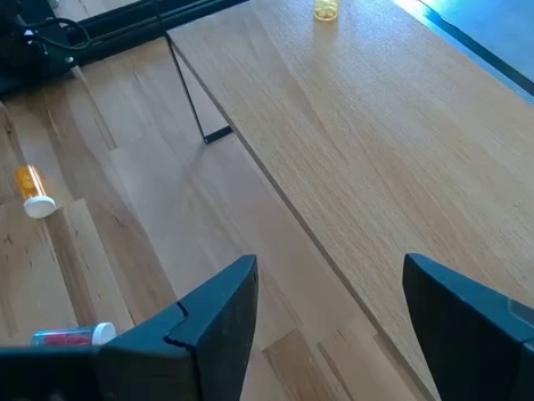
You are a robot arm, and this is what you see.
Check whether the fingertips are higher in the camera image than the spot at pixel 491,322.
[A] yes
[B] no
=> A
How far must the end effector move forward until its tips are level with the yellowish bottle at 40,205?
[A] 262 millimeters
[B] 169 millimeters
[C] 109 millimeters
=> A
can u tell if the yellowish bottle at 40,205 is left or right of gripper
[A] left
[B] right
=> A
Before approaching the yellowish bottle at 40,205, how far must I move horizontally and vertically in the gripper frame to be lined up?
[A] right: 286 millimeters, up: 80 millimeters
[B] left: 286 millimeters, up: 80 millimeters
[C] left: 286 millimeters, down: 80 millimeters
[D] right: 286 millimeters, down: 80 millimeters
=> C
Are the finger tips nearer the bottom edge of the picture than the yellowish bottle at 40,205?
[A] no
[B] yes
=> B
